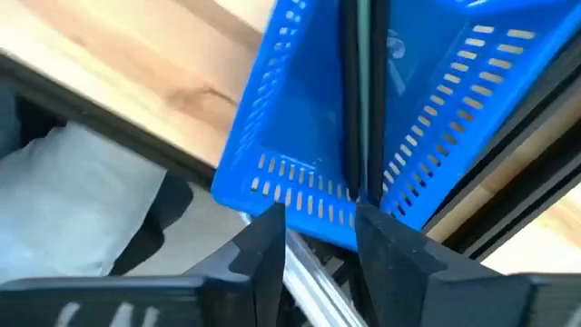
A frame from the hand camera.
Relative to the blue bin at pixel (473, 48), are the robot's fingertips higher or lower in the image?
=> lower
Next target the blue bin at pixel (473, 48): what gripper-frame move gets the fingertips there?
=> right by 87 mm, then up by 59 mm, then forward by 78 mm
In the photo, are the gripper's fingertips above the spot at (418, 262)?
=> yes
